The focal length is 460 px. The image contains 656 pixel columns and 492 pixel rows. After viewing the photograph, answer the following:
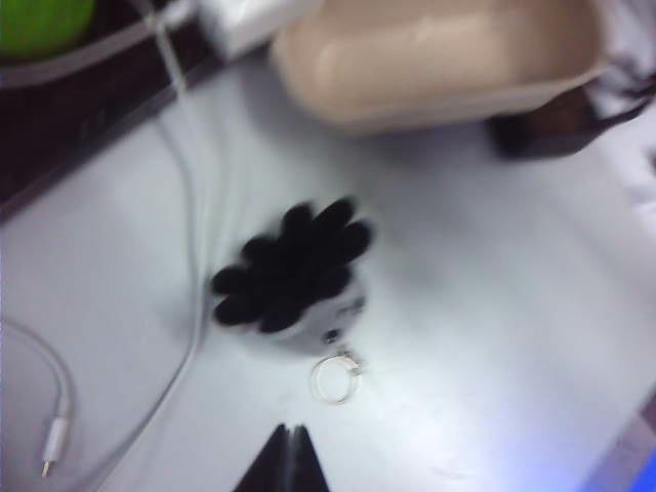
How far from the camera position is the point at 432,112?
25.8cm

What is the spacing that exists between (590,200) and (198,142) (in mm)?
280

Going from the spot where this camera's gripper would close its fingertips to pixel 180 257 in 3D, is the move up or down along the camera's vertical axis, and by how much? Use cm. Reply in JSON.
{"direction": "up", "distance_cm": 3.2}

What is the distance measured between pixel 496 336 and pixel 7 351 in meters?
0.267

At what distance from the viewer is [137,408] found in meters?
0.230

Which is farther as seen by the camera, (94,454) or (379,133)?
(379,133)

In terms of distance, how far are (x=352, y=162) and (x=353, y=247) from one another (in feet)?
0.331

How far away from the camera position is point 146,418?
0.229 m

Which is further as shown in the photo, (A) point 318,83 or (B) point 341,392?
(A) point 318,83

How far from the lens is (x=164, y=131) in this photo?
0.276 metres

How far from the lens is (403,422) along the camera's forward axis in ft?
0.857

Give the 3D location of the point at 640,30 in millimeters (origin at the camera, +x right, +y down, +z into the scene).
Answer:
(275, -197, 420)

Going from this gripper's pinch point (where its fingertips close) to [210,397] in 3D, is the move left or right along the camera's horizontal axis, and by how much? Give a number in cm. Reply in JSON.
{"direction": "left", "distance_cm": 5.6}

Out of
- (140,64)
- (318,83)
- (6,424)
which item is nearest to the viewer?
(6,424)

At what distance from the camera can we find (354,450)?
250 millimetres

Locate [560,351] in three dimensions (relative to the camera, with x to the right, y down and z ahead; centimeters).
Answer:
(14.4, 6.7, 30.1)

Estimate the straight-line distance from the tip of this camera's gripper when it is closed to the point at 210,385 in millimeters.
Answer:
160

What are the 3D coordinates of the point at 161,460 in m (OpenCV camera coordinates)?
(-0.085, 0.103, 0.226)

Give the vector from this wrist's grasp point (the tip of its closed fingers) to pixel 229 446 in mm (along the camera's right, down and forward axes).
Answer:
(-45, 62, 140)

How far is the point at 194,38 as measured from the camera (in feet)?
0.853

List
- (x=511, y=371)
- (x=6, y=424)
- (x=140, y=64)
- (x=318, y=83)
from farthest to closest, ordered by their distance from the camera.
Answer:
(x=318, y=83), (x=511, y=371), (x=140, y=64), (x=6, y=424)

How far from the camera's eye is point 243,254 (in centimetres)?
25.6

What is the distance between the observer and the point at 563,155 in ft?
1.115

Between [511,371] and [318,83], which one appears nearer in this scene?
[511,371]

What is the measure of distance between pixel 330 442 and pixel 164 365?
9.6cm

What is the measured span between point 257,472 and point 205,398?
0.561 ft

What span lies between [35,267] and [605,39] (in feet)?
1.071
